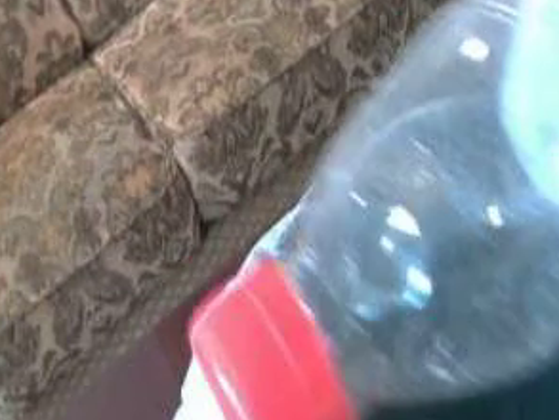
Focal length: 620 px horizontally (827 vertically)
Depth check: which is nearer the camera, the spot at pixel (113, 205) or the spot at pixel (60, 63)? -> the spot at pixel (113, 205)
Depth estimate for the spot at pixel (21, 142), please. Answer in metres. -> 1.43 m
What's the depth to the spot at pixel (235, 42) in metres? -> 1.32 m
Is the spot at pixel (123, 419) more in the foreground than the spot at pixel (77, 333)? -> yes
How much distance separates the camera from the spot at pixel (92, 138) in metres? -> 1.32 m
